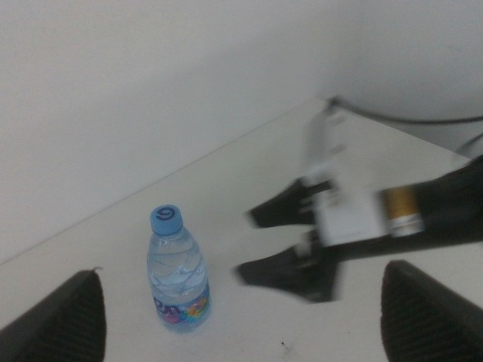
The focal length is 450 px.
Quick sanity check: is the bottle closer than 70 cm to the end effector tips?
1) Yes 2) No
1
